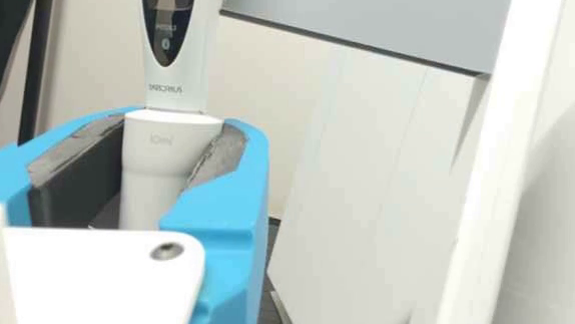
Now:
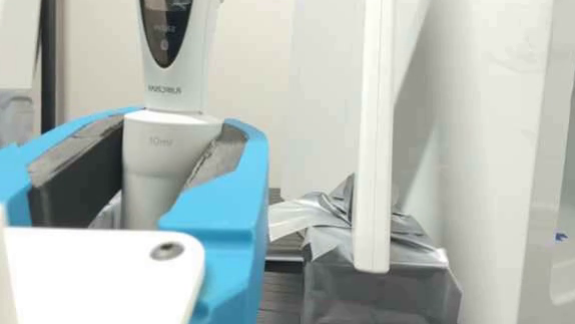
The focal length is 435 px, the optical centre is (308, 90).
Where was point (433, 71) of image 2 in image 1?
[518, 276]
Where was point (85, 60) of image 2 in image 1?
[88, 20]
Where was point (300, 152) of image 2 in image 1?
[304, 237]
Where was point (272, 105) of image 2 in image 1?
[283, 112]
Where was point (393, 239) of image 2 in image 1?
out of view
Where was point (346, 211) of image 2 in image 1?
out of view
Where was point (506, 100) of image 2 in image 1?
out of view
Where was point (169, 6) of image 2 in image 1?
moved
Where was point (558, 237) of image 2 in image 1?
out of view
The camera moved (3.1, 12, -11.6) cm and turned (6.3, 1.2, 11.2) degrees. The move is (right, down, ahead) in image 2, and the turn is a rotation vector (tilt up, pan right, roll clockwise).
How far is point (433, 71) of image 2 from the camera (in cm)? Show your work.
Same point in image 1: (518, 276)
Lens distortion: small
Corrected for the turn = (518, 276) rotated by (-6.3, -1.2, -11.2) degrees = (555, 286)
Disparity in y = 286 - 71 = 215 px
Pixels from centre = 286 - 90 = 196 px
Depth = (focal length * move down - pixels from centre * move ahead) / disparity = (435 * 12 - 196 * (-11.6)) / 215 = (5220 - (-2273.6)) / 215 = 7493.6 / 215 = 34.9 cm
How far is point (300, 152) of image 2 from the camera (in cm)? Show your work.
Same point in image 1: (304, 237)
Lens distortion: small
Corrected for the turn = (304, 237) rotated by (-6.3, -1.2, -11.2) degrees = (329, 291)
Disparity in y = 291 - 152 = 139 px
Pixels from centre = 291 - 90 = 201 px
Depth = (focal length * move down - pixels from centre * move ahead) / disparity = (435 * 12 - 201 * (-11.6)) / 139 = (5220 - (-2331.6)) / 139 = 7551.6 / 139 = 54.3 cm
